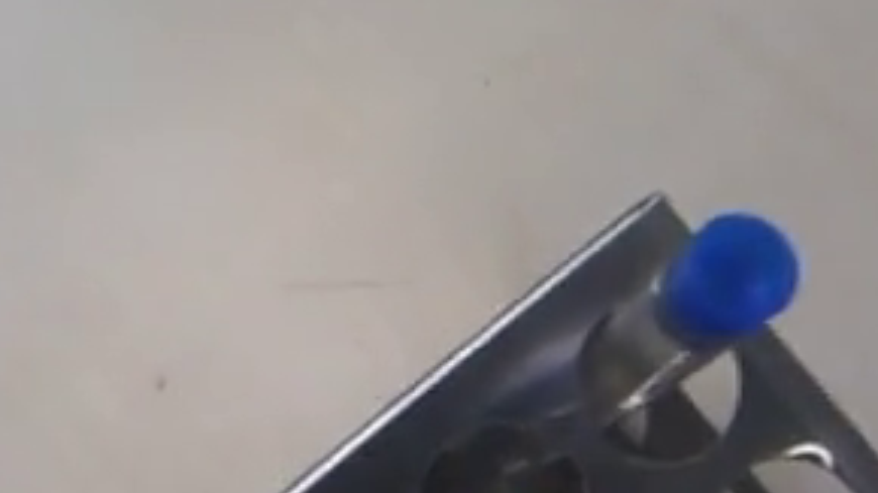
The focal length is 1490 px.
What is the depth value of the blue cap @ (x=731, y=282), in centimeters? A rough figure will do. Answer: about 15 cm
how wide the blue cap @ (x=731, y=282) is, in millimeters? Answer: about 11 mm
